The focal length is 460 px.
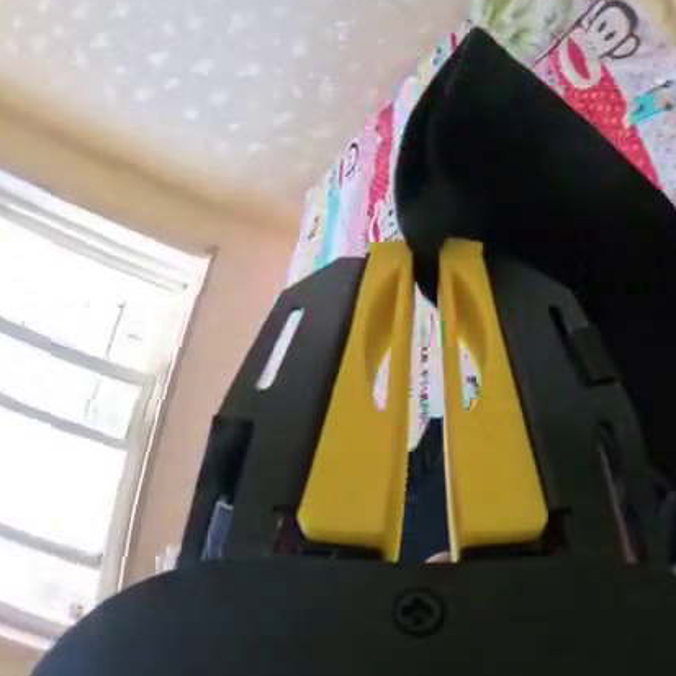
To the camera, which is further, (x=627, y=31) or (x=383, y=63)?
(x=383, y=63)

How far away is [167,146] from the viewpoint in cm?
173.7

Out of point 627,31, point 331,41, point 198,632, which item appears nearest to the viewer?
point 198,632

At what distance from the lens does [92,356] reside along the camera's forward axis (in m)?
1.91

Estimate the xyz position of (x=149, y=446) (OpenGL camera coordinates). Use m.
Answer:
(-0.730, -0.428, -1.718)

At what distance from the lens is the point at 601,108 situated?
51.3cm

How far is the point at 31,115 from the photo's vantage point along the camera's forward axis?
5.563 ft

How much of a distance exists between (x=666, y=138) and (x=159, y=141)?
1.83 metres

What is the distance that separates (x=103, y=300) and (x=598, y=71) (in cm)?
211.0

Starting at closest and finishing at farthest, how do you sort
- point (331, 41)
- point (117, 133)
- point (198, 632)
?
point (198, 632) < point (331, 41) < point (117, 133)

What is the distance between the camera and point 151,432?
68.87 inches

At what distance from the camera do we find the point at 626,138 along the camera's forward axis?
462 mm

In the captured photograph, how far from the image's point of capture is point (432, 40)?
109.2cm

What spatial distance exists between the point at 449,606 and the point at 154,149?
2066 mm

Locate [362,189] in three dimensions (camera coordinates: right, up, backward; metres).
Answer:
(0.065, 0.426, -1.272)

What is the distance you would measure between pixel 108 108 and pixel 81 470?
1.45 meters

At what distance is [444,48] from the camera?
103.2 cm

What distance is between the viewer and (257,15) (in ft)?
3.70

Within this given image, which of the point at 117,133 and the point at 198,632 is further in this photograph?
the point at 117,133

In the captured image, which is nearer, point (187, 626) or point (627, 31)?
point (187, 626)

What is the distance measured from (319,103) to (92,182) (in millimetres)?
1137

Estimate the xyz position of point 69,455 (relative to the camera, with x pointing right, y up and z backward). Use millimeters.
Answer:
(-1119, -515, -1754)

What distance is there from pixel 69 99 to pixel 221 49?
0.81 m
